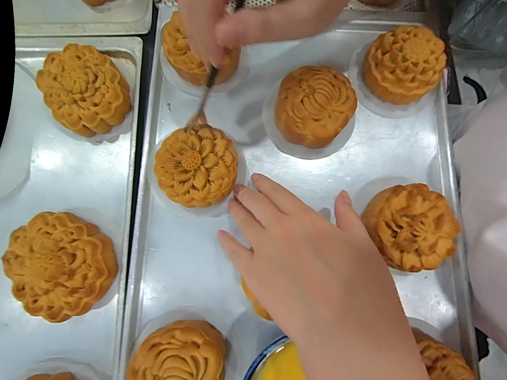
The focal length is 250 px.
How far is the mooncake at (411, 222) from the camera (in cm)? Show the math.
Endpoints: (365, 227), (461, 228)
True size ≈ 8.7 cm
Size in the image = √((461 - 365)² + (228 - 227)²) = 96 px
Depth = focal length · true size / size in the image = 250 · 8.7 / 96 = 22.7 cm
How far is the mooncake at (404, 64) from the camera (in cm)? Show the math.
Endpoints: (362, 64), (446, 64)
True size ≈ 8.6 cm
Size in the image = 446 - 362 = 84 px
Depth = focal length · true size / size in the image = 250 · 8.6 / 84 = 25.6 cm
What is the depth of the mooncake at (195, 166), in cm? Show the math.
Endpoints: (153, 166), (238, 166)
True size ≈ 8.0 cm
Size in the image = 238 - 153 = 85 px
Depth = focal length · true size / size in the image = 250 · 8.0 / 85 = 23.5 cm
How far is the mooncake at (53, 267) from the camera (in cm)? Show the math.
Endpoints: (2, 267), (118, 267)
True size ≈ 10.3 cm
Size in the image = 118 - 2 = 116 px
Depth = focal length · true size / size in the image = 250 · 10.3 / 116 = 22.2 cm
